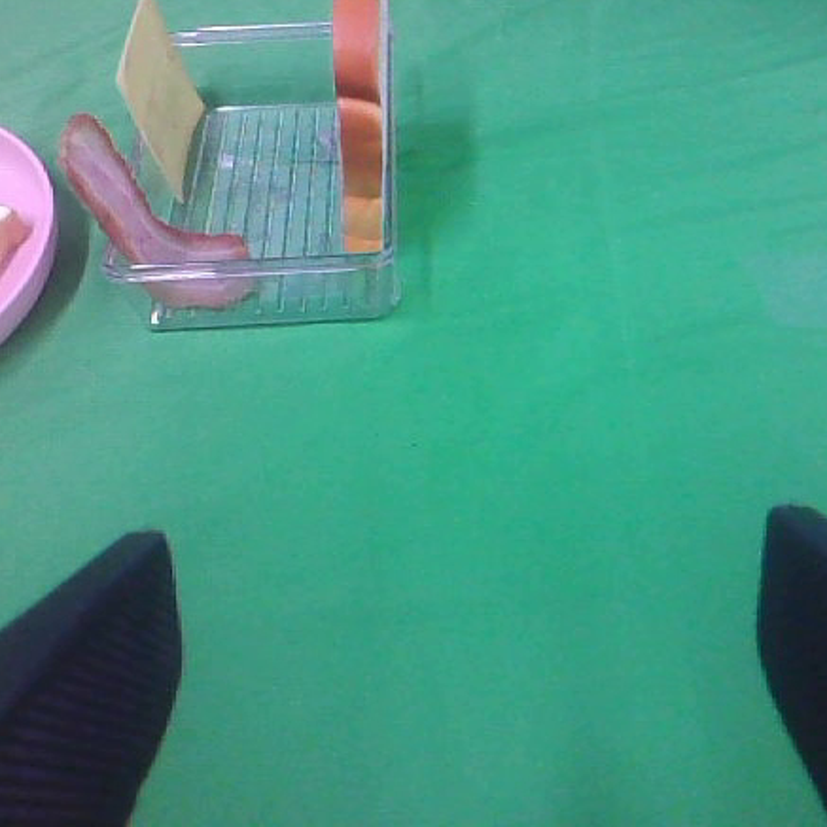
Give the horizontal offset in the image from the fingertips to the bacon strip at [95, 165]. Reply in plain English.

I need to move sideways to line up with the bacon strip at [95, 165], and the move is 15.4 cm left.

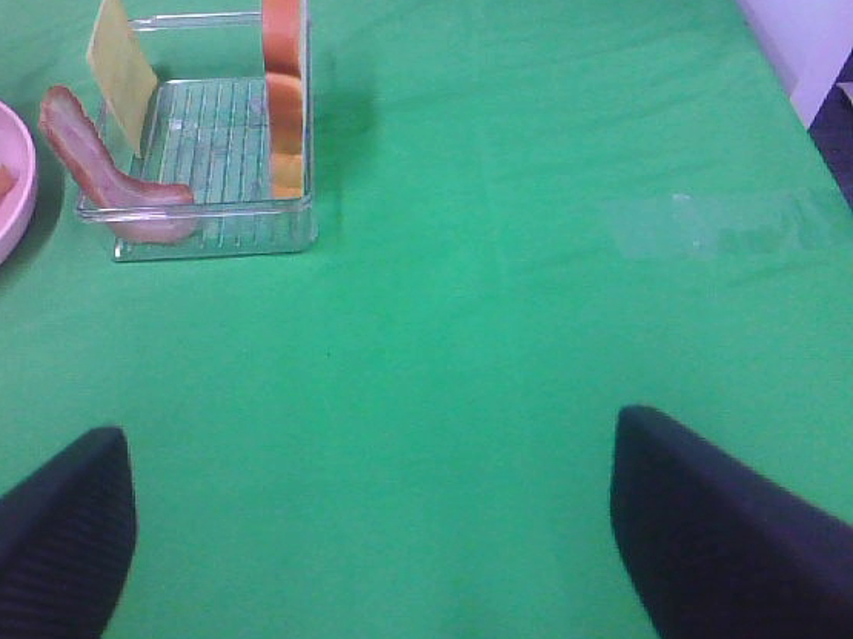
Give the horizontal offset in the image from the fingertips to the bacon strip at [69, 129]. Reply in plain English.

I need to move sideways to line up with the bacon strip at [69, 129], and the move is 15.4 cm left.

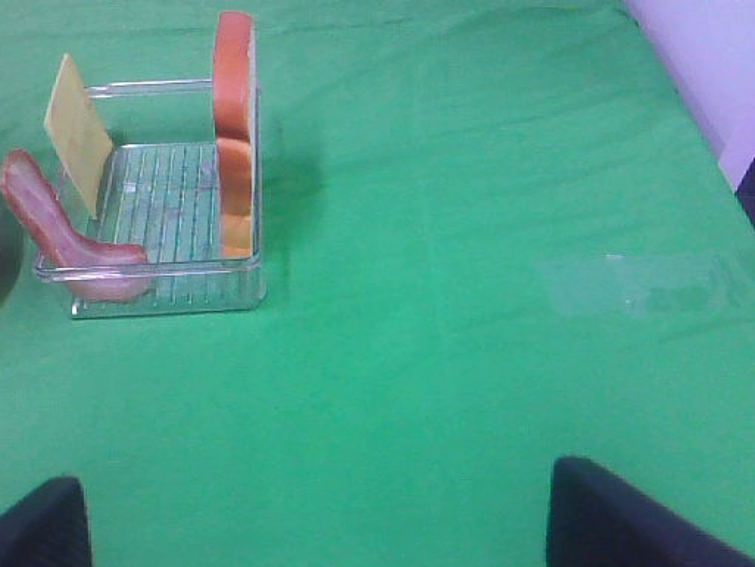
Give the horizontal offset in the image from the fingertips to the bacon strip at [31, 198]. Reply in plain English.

I need to move sideways to line up with the bacon strip at [31, 198], and the move is 15.2 cm left.

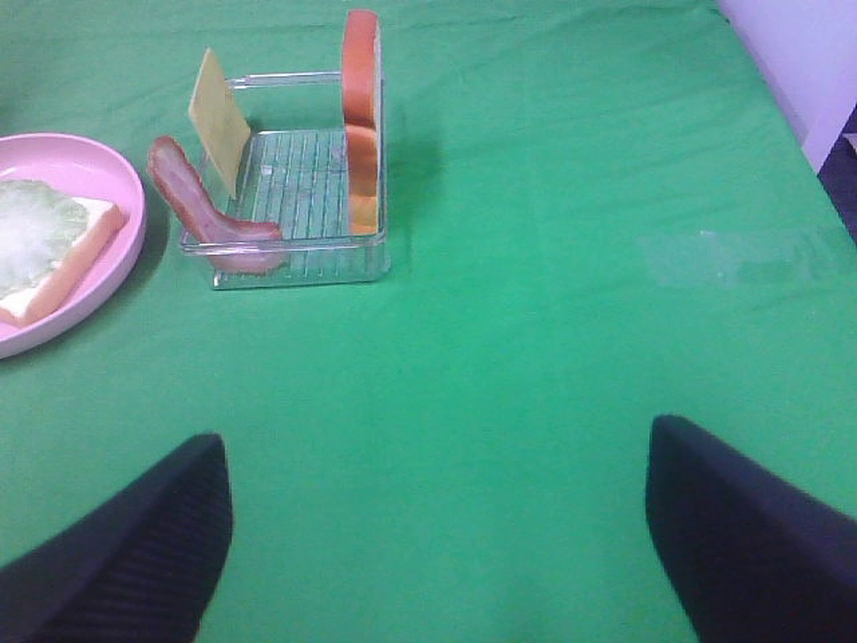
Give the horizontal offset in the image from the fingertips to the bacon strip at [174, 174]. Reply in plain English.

I need to move sideways to line up with the bacon strip at [174, 174], and the move is 15.3 cm left.

